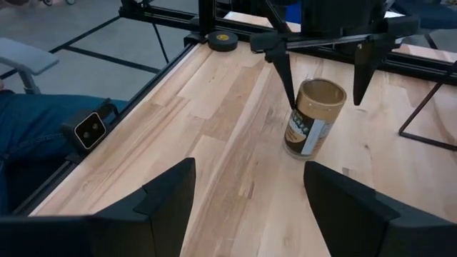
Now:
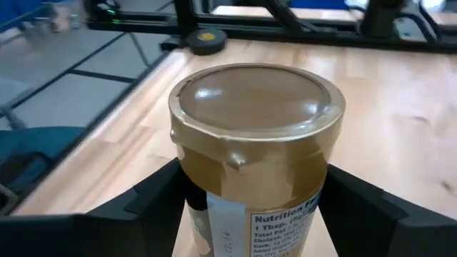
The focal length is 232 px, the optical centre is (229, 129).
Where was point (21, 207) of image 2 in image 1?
[106, 137]
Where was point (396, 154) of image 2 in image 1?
[343, 129]
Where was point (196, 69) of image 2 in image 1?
[214, 61]
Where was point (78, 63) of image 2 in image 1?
[73, 40]
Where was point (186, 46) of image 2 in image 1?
[206, 42]
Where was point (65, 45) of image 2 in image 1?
[59, 19]
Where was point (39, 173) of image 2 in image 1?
[112, 119]
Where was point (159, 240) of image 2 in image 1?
on the gripper
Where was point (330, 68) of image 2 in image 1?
[312, 72]
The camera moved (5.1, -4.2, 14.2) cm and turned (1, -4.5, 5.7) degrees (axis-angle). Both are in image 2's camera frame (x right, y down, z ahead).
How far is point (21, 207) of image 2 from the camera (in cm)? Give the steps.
Same point in image 1: (106, 137)
Lens distortion: small
Without the rotation = (106, 137) rotated by (-1, 4.5, -5.7) degrees = (130, 152)
Disparity in x = 130 − 21 = 109 px
Pixels from centre = 130 − 229 = -99 px
Depth = (focal length × move right − pixels from centre × move ahead) / disparity = (232 × 5.1 − (-99) × 14.2) / 109 = (1183.2 − (-1405.8)) / 109 = 2589 / 109 = 23.8 cm
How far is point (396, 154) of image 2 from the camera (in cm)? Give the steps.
Same point in image 1: (343, 129)
Lens distortion: small
Without the rotation = (343, 129) rotated by (-1, 4.5, -5.7) degrees = (366, 120)
Disparity in y = 120 − 154 = -34 px
Pixels from centre = 120 − 129 = -9 px
Depth = (focal length × move down − pixels from centre × move ahead) / disparity = (232 × (-4.2) − (-9) × 14.2) / (-34) = (-974.4 − (-127.8)) / (-34) = -846.6 / (-34) = 24.9 cm
